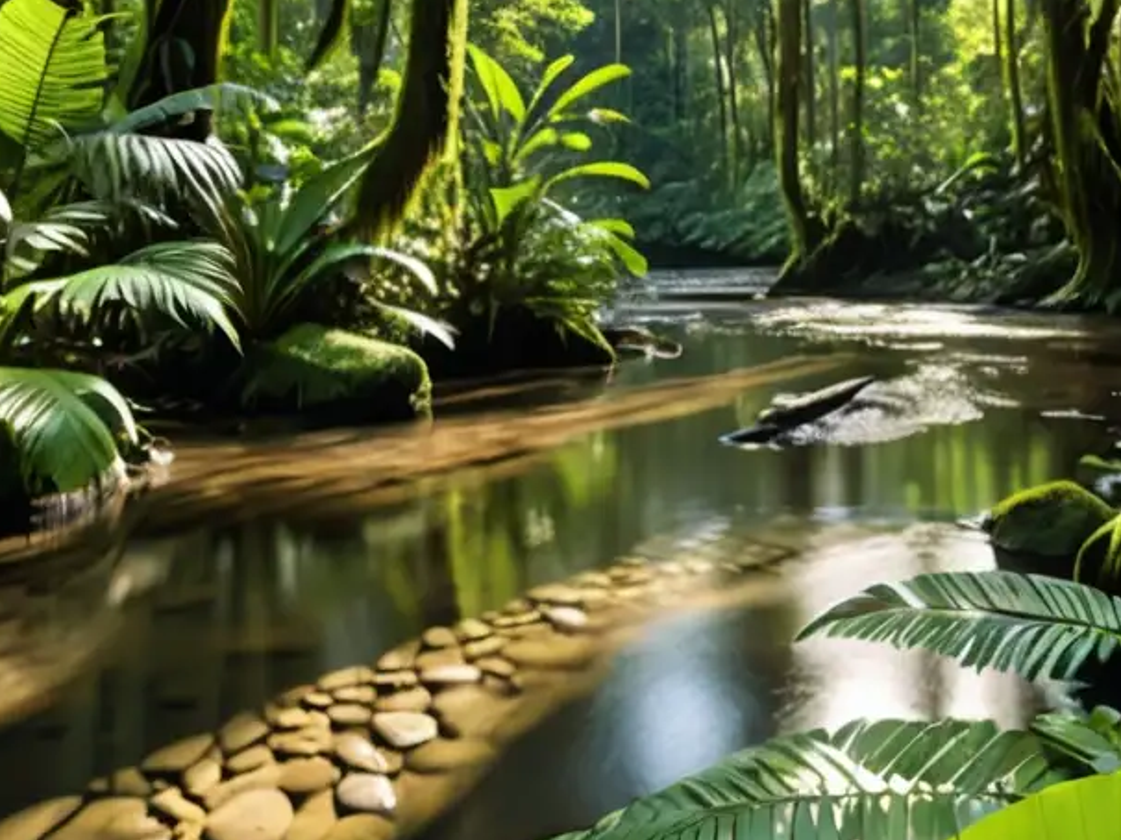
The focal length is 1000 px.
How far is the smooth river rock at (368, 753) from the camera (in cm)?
190.9
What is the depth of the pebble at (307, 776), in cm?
183.1
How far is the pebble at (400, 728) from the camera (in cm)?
201.8
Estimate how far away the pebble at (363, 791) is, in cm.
177.9
